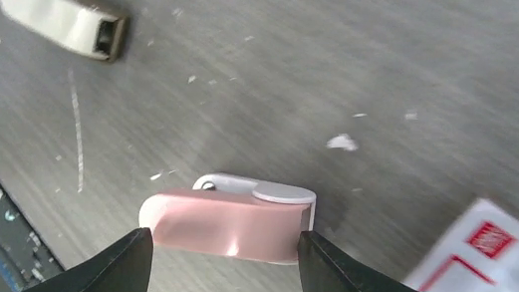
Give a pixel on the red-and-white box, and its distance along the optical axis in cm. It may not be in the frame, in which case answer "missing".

485,247, 12 cm

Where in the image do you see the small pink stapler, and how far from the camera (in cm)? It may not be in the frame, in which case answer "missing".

230,222, 15 cm

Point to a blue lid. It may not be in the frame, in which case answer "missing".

missing

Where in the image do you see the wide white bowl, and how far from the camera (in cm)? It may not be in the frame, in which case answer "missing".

missing

